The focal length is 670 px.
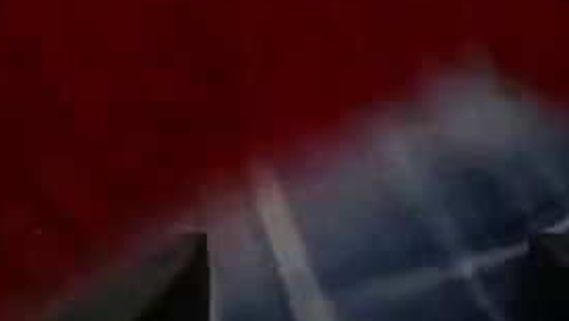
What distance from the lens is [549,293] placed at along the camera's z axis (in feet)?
0.317

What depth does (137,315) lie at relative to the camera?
0.249 feet

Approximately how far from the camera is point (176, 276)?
88mm

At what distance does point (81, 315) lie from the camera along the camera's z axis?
7.7 centimetres

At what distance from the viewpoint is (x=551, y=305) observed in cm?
9.6
